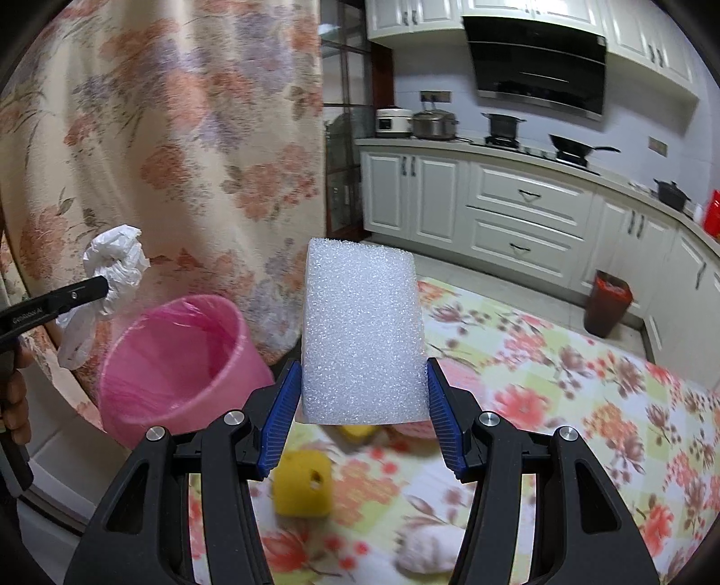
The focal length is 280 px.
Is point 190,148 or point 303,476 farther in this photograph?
point 190,148

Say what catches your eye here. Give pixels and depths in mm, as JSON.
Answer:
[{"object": "white rectangular foam block", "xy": [362, 333], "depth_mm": 109}, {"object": "round pink plastic bin", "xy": [180, 360], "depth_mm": 403}]

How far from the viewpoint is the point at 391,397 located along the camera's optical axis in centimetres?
10.1

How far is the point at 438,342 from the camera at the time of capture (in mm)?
381

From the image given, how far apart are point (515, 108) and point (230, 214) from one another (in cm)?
196.7

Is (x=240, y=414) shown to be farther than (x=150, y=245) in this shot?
No

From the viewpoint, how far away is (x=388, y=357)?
0.353ft

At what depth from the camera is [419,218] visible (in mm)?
1741

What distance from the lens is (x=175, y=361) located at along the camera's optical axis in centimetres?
39.5

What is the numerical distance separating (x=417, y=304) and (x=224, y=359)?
0.430 meters

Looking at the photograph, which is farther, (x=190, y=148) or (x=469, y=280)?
(x=469, y=280)

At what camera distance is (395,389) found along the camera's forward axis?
0.102m

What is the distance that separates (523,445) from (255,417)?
8.3 cm

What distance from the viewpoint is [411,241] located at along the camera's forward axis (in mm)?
1883

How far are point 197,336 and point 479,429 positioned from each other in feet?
1.468

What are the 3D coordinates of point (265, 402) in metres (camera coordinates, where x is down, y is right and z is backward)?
(0.035, -0.032, -0.085)

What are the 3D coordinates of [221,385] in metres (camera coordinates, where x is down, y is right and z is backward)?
(0.090, -0.143, -0.247)

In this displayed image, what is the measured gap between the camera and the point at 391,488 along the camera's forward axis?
0.720 ft
